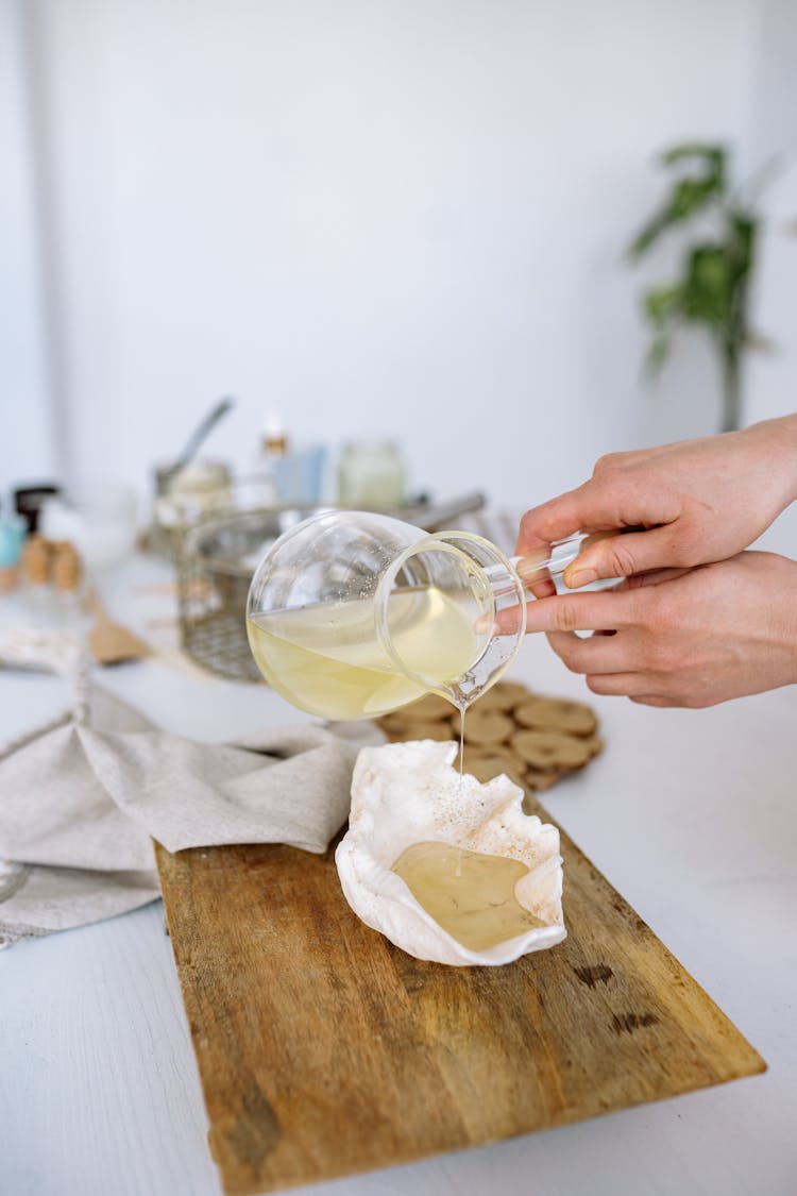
1. closer one? the wire basket located at column 233, row 571 / the white seashell located at column 452, row 819
Answer in a sentence.
For the wire basket located at column 233, row 571 versus the white seashell located at column 452, row 819, closer to the camera is the white seashell.
2. Taking depth into account, what's the distance between the wire basket located at column 233, row 571 and the white seashell located at column 452, row 819? Answer in a sentence.
The real-world distance between the wire basket located at column 233, row 571 and the white seashell located at column 452, row 819 is approximately 312 mm.
3. Which is closest to the camera between the wooden spoon located at column 112, row 638 and the spot at pixel column 74, row 938? Answer in a sentence.
Of the wooden spoon located at column 112, row 638 and the spot at pixel column 74, row 938, the camera is closer to the spot at pixel column 74, row 938.
4. Where along the depth axis is the glass pitcher located at column 385, row 613, counting from the camera? Answer in a sentence.
The image puts the glass pitcher located at column 385, row 613 at a depth of 822 mm.
5. Range to the spot at pixel column 37, row 1000? Answer in a sentence.
Along the camera's viewing axis, the spot at pixel column 37, row 1000 is 805 mm out.
6. From the wooden spoon located at column 112, row 638, how far is the spot at pixel column 726, row 831? Answer in a sentence.
The distance of the wooden spoon located at column 112, row 638 from the spot at pixel column 726, row 831 is about 516 mm.
7. Quick one: depth of the spot at pixel column 726, row 831? Answer in a sentence.
The distance between the lens and the spot at pixel column 726, row 831 is 923 mm.
